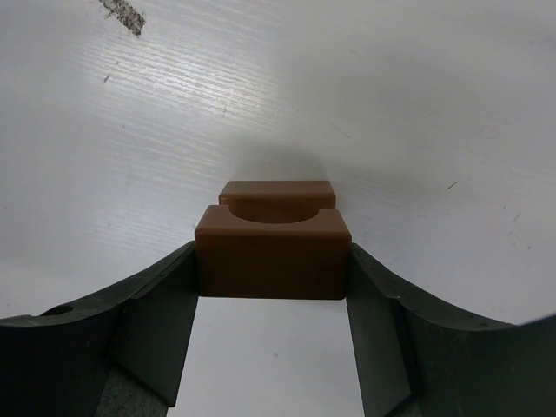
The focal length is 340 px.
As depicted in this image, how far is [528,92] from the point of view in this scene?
0.599 feet

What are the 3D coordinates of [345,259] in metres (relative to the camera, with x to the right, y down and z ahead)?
(0.023, 0.020, 0.131)

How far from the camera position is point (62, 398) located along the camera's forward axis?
0.061m

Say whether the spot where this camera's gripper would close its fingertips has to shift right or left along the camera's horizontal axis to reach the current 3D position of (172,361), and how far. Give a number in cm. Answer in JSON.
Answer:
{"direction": "left", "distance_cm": 3.1}

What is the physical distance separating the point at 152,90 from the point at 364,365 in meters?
0.168

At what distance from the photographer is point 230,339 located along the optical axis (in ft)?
0.767

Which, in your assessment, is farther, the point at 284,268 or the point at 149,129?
the point at 149,129

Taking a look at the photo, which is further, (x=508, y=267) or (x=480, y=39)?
(x=508, y=267)

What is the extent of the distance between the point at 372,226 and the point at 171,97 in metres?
0.137

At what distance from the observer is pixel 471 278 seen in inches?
8.56

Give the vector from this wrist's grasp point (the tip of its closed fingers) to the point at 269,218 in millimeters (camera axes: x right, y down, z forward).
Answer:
(-2, -13, 22)

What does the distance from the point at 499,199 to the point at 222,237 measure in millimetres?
168

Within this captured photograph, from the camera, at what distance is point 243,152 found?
0.194 meters

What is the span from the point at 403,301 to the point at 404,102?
0.134 m

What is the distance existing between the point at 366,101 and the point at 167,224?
13.7 cm

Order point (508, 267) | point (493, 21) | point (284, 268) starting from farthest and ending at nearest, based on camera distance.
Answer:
point (508, 267)
point (493, 21)
point (284, 268)

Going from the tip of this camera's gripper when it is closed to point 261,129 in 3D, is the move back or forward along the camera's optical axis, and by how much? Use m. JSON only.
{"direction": "forward", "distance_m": 0.041}

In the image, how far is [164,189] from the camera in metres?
0.201

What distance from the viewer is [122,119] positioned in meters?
0.189

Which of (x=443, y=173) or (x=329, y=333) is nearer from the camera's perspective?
(x=443, y=173)

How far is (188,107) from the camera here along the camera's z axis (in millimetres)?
187

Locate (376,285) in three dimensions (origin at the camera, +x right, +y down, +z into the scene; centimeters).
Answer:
(2.5, 2.2, 9.4)

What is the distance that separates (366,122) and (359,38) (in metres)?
0.043

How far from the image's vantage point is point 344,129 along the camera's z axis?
7.46 inches

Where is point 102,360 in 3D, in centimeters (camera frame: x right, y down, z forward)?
(-3.7, 3.1, 6.8)

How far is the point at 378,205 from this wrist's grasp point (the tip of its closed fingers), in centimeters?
8.4

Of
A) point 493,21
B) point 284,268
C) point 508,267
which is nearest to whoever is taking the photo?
point 284,268
